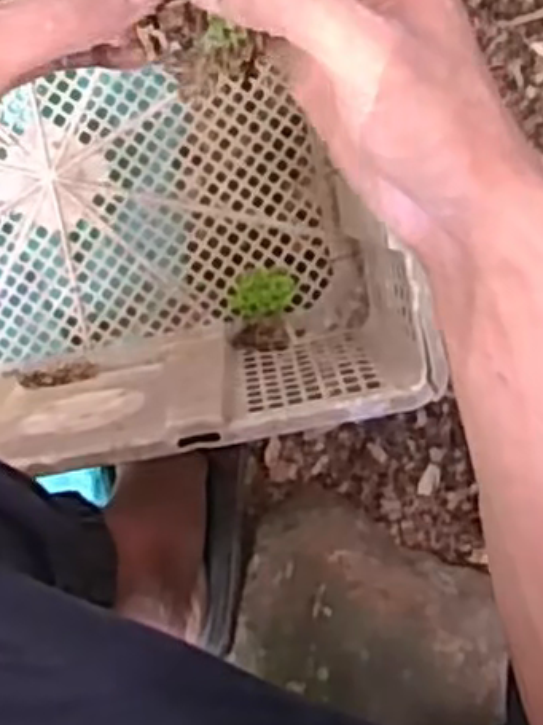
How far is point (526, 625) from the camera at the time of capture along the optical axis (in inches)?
16.24

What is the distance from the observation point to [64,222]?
2.530 feet

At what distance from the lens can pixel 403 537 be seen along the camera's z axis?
2.585ft

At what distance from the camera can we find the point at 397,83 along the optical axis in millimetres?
302

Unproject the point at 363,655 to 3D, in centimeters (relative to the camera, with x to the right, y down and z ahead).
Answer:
(6.0, 19.0, 69.2)

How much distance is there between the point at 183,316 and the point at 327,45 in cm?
50.8

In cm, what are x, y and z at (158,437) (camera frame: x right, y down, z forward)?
(-7.0, 4.6, 64.7)

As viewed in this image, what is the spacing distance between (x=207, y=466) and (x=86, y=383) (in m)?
0.112

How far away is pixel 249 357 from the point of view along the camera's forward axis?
2.539ft

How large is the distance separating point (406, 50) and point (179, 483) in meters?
0.499

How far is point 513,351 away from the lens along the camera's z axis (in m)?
0.366

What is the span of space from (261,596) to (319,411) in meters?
0.171

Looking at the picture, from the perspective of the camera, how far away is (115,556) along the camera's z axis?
68.1 centimetres

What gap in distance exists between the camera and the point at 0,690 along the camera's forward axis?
0.442 m

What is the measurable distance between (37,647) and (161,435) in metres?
0.206

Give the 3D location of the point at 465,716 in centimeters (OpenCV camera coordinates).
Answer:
(12.0, 21.8, 66.0)

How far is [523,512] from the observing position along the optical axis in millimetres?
396
